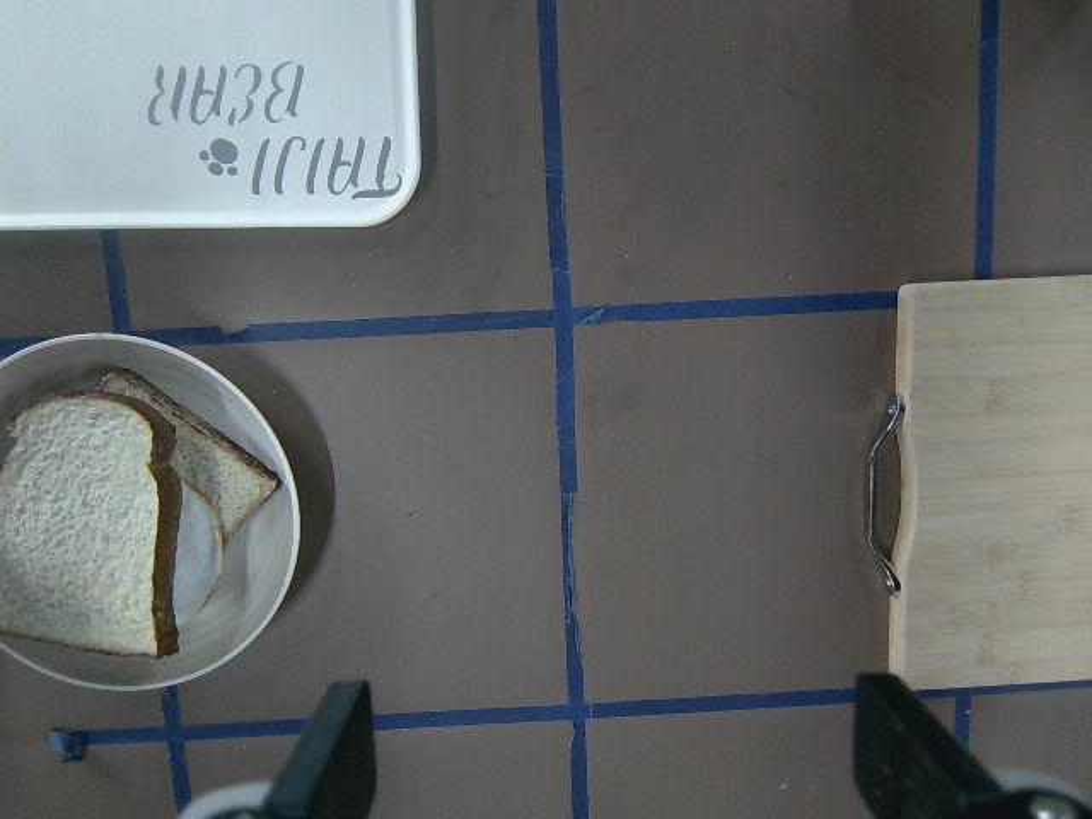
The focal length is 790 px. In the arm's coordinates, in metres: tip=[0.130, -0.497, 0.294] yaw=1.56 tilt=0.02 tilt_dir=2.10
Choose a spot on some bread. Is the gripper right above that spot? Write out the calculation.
Bread: at (89, 482)
Spot straight below the gripper: (561, 460)
Gap right in the picture ≈ -0.251 m
Gap up in the picture ≈ 0.001 m
Picture right, in the arm's axes = (cos(yaw), sin(yaw)) = (cos(1.56), sin(1.56)) = (0.011, 1.000)
Picture up, in the arm's axes = (-sin(yaw), cos(yaw)) = (-1.000, 0.011)
Move = gap right · picture right + gap up · picture up = -0.251 · (0.011, 1.000) + 0.001 · (-1.000, 0.011) = (-0.004, -0.251) m
Goal = tip + move = (0.130, -0.497) + (-0.004, -0.251) = (0.126, -0.748) m
Length of the move = √((-0.004)² + (-0.251)²) = 0.251 m
Lined up (within 0.02 m)? 0.251 ≥ 0.02, so no
